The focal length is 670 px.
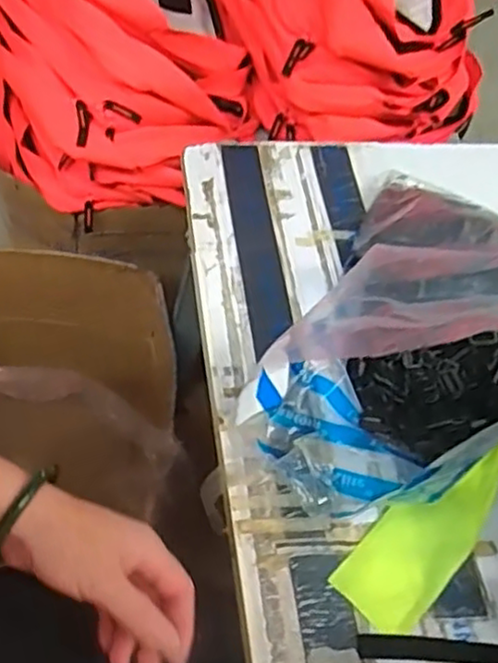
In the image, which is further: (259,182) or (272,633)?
(259,182)

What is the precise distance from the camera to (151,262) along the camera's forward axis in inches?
41.20

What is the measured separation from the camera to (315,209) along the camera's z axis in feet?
2.227

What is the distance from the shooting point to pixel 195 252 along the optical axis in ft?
2.029

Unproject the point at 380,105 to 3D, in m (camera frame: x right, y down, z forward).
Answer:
(0.159, -0.292, 0.910)

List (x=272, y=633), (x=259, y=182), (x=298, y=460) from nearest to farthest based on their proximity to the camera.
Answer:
(x=272, y=633)
(x=298, y=460)
(x=259, y=182)

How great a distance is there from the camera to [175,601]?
1.345 ft

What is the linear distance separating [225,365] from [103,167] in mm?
415

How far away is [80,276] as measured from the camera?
97.1cm

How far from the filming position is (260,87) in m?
0.970

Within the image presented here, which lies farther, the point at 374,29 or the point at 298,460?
the point at 374,29

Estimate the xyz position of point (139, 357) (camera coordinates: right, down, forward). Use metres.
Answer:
(-0.198, 0.045, 1.162)

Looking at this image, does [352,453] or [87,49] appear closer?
[352,453]

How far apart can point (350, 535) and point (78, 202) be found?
62.3 cm

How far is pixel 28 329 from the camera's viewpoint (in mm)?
1100

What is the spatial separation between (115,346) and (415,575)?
74.3cm

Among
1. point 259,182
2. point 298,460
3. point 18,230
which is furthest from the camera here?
point 18,230

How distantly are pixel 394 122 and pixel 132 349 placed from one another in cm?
53.8

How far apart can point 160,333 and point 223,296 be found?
0.537 meters

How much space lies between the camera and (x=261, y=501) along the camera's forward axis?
0.503 m

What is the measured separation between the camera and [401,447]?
0.531m

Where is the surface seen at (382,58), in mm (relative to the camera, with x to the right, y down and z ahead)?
(156, -337, 869)

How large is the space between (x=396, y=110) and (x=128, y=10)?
376 mm
